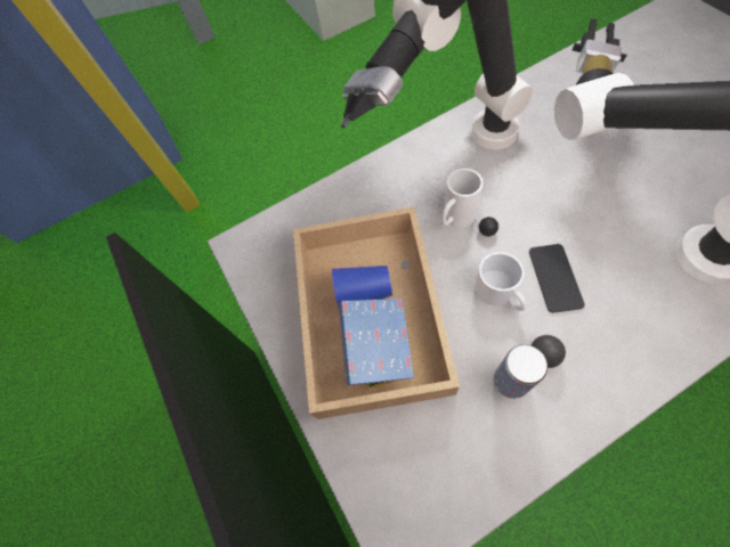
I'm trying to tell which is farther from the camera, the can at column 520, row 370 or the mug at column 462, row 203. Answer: The mug
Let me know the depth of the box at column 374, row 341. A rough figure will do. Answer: 75cm
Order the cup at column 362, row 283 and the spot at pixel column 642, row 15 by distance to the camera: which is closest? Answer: The cup at column 362, row 283
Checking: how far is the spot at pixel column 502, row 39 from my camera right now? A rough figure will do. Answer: 77cm
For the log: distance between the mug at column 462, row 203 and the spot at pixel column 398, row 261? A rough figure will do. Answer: 18cm
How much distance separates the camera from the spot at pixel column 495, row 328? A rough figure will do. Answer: 84cm
